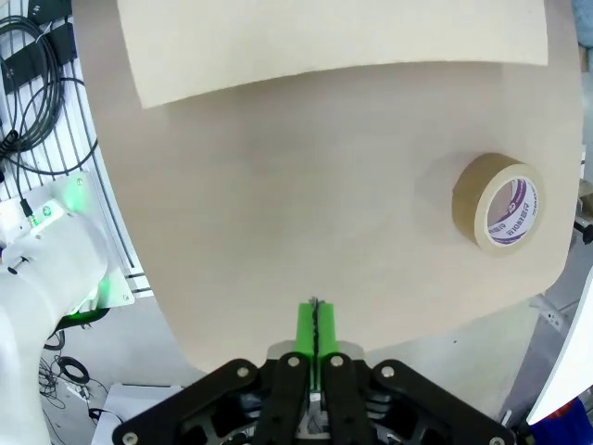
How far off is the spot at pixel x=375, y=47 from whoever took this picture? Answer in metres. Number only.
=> 0.191
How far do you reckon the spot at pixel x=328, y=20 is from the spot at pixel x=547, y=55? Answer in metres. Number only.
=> 0.199
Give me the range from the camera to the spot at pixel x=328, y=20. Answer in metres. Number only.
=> 0.180
